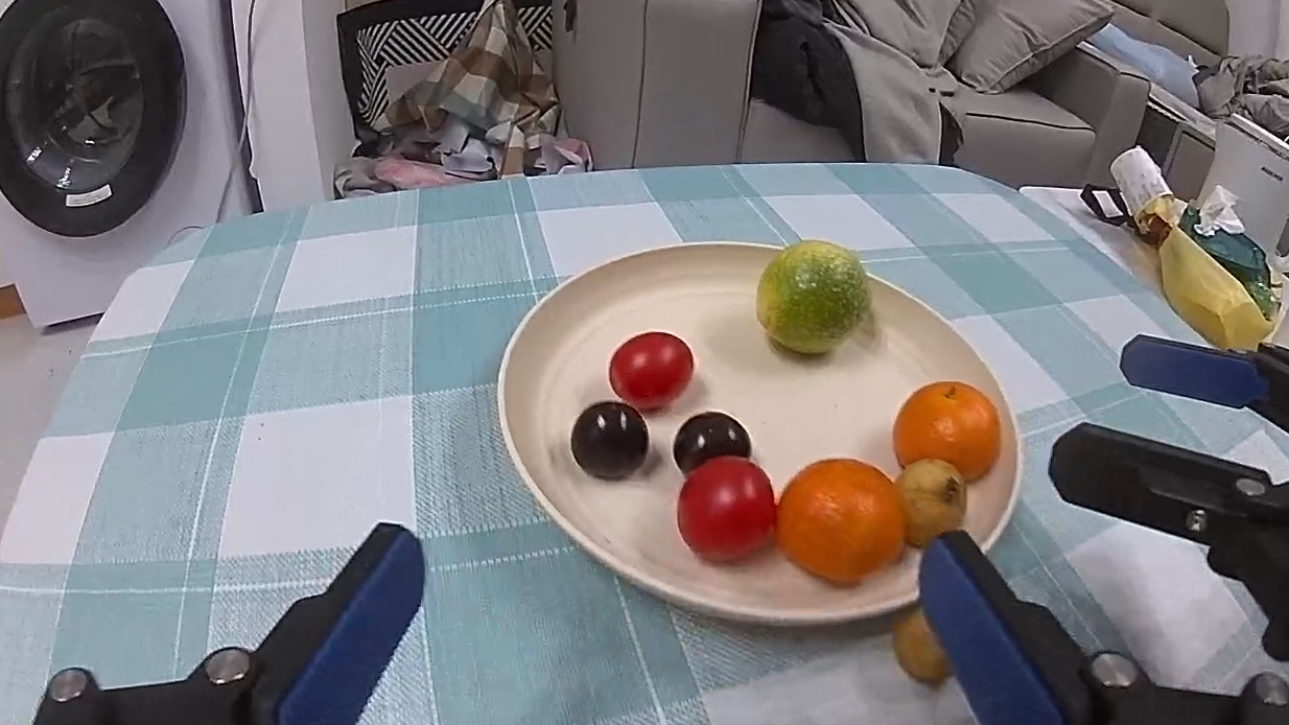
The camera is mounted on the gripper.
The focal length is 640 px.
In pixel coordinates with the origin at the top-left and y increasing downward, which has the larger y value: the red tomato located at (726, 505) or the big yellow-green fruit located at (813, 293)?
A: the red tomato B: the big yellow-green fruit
A
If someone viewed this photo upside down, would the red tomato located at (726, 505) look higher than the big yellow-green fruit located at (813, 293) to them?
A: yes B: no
A
